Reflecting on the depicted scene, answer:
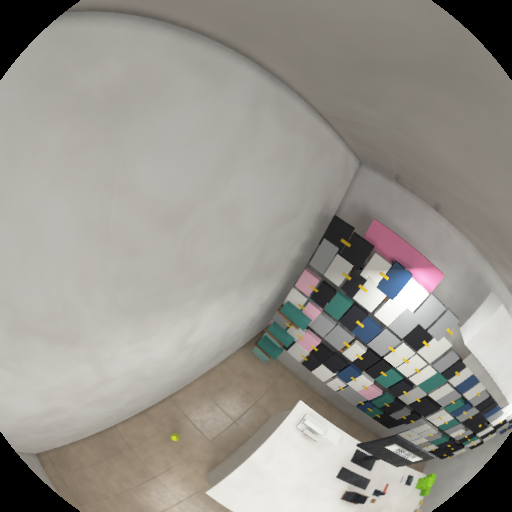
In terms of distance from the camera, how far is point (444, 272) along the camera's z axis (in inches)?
50.96

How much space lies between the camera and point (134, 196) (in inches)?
16.12

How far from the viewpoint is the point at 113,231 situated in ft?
1.354

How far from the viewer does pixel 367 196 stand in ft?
5.703

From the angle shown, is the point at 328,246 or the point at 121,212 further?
the point at 328,246

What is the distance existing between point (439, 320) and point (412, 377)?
2.401 ft

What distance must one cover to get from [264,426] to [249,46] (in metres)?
3.099

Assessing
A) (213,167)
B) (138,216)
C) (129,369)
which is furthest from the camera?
(129,369)

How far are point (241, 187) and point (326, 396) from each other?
323.1 centimetres

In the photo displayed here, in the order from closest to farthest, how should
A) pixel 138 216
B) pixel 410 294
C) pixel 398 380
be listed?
pixel 138 216
pixel 410 294
pixel 398 380

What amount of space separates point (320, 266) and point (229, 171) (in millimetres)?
1296

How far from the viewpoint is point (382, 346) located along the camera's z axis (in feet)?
4.449

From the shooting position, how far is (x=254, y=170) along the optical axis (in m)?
0.694

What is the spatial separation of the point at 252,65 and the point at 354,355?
7.474 feet

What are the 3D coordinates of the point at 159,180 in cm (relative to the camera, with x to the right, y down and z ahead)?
(-26.6, -20.8, 44.0)

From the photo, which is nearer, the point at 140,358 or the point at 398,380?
the point at 140,358

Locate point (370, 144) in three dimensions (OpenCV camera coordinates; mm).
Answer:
(649, -632, 788)

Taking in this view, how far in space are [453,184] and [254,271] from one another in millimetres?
1287

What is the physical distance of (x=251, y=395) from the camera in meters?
2.147

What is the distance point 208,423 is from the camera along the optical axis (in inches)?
64.56

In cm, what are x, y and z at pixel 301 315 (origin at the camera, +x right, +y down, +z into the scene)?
(47.5, 62.2, 184.8)

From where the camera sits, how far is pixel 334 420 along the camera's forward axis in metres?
1.978

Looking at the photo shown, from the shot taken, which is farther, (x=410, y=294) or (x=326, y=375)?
(x=326, y=375)
